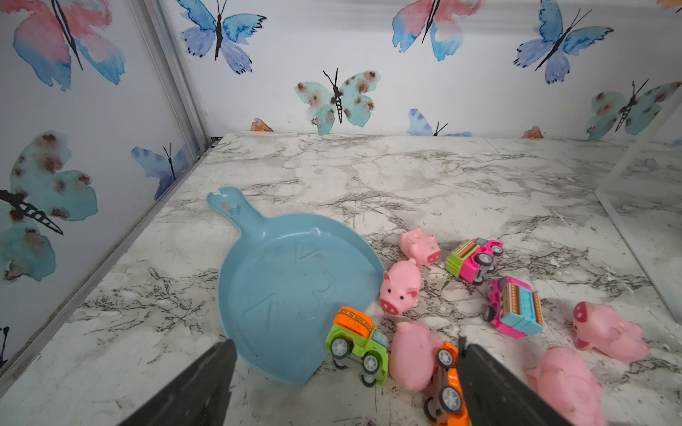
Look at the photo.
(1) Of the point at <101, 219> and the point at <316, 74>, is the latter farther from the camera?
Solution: Yes
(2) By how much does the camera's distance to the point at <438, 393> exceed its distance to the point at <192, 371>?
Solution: Roughly 3.1 inches
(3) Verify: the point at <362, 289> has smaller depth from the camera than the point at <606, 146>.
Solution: Yes
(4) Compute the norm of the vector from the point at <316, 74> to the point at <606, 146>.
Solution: Roughly 22.3 inches
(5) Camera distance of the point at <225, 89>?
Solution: Roughly 17.0 inches
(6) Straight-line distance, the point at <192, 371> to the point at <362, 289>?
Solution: Roughly 6.5 inches
